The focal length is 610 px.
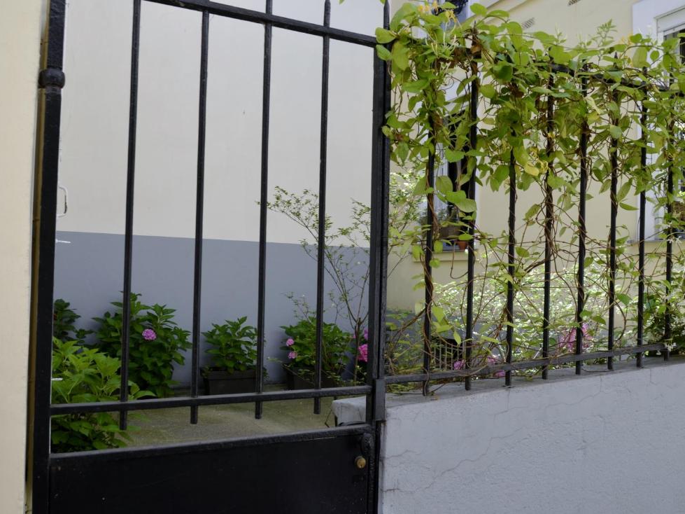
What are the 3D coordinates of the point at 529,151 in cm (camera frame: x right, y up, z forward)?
(73, 41, 238)

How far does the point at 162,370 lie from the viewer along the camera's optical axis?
5.37 metres

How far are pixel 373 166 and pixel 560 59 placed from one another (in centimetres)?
85

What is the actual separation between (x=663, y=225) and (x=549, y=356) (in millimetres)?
1247

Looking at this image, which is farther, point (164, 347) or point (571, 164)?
point (164, 347)

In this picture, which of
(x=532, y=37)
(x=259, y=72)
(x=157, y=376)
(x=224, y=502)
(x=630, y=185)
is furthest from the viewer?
(x=259, y=72)

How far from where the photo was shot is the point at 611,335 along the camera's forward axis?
2.65m

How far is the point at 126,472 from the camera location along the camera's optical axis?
1.64 metres

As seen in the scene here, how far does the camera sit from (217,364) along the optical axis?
5.97 meters

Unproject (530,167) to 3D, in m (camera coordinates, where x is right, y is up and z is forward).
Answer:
(0.70, 0.33, 2.25)

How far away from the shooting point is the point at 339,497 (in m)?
1.94

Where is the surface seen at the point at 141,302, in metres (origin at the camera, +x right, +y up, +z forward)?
(-1.96, -0.45, 5.94)

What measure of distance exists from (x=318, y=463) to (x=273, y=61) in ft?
17.5

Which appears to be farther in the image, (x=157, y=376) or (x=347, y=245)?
(x=347, y=245)

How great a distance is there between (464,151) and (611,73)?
73 cm

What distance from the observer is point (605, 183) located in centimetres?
267

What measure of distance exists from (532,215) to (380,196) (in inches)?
30.2

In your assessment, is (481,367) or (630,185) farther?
(630,185)

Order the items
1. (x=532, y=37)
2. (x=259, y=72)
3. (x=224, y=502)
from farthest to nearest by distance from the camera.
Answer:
(x=259, y=72) → (x=532, y=37) → (x=224, y=502)

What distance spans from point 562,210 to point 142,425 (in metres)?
3.88

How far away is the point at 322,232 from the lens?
77.0 inches

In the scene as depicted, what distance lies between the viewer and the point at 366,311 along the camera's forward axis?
6.54 metres

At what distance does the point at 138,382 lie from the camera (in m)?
5.36
